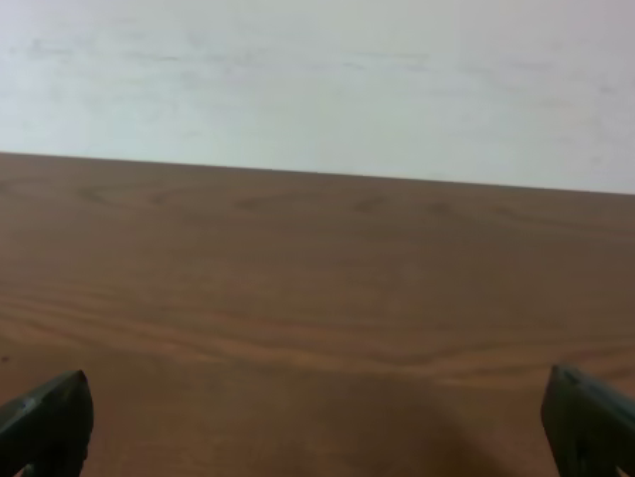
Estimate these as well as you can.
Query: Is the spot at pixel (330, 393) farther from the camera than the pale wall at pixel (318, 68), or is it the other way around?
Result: the pale wall at pixel (318, 68)
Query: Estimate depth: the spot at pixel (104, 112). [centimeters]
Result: 59.5 cm
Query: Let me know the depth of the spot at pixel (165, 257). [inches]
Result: 16.8 in
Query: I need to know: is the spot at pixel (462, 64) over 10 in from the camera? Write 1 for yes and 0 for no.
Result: 1
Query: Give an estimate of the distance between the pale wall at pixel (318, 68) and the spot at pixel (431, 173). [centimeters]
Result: 19.2 cm
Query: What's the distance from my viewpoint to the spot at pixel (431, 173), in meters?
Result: 0.588 m
